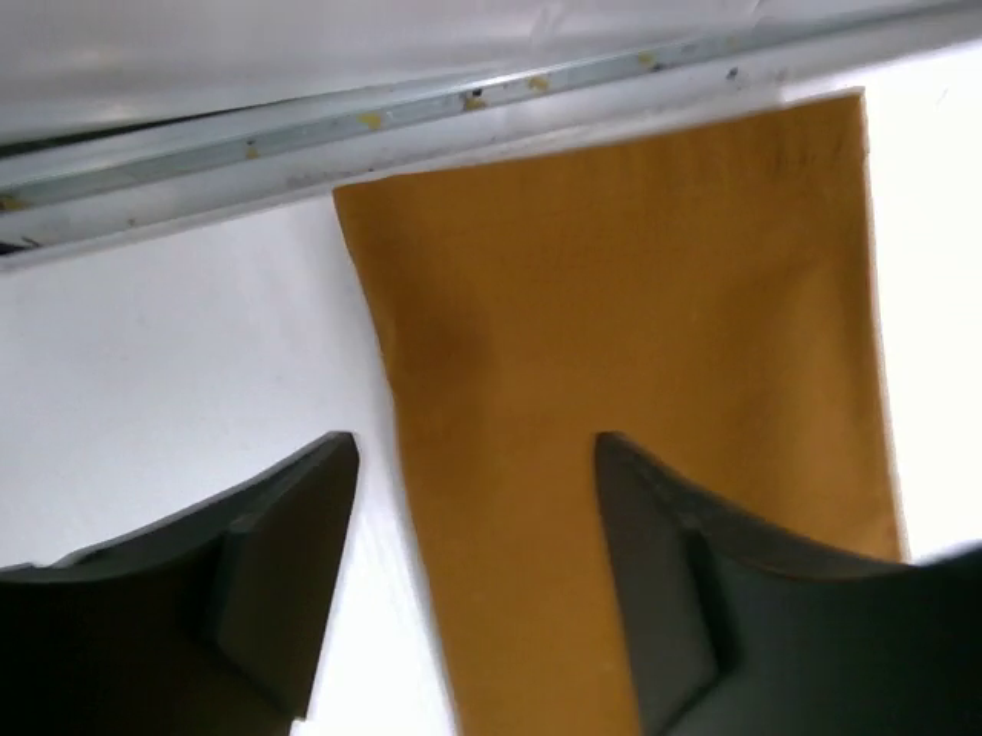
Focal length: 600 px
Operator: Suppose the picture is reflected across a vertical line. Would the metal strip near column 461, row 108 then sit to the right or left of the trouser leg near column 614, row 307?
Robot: right
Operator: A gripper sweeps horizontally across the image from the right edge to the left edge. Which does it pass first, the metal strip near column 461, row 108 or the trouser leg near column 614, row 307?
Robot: the trouser leg
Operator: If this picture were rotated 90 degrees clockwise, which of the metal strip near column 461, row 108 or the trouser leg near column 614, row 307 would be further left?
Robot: the trouser leg
